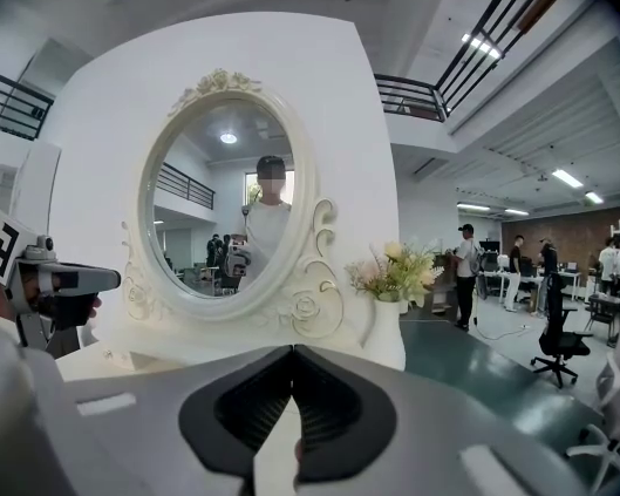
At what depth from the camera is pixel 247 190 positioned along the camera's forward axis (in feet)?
1.418

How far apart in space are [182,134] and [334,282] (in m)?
0.624

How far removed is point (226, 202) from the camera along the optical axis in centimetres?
43.5

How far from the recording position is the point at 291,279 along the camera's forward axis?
0.379 m

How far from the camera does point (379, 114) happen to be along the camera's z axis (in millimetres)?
428

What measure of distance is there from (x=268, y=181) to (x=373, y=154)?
0.891 ft

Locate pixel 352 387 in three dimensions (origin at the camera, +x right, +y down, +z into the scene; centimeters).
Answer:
(2.0, 6.0, 6.4)

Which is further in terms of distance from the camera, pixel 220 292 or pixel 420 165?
pixel 420 165

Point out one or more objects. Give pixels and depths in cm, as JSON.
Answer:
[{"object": "table", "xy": [157, 346], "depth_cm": 28.9}]

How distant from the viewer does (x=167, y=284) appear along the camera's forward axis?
1.265 ft

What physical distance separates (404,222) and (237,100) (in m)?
3.241

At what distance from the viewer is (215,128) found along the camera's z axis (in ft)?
1.409

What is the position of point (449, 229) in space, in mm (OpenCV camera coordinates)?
(2671, -385, 2974)

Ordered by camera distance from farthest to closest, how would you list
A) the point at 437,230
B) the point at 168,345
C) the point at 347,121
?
the point at 437,230 > the point at 347,121 > the point at 168,345

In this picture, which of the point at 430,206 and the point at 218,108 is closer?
the point at 218,108

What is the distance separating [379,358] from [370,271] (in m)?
0.186

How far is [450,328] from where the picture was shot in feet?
7.161

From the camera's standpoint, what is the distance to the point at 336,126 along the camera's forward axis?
40.9 centimetres
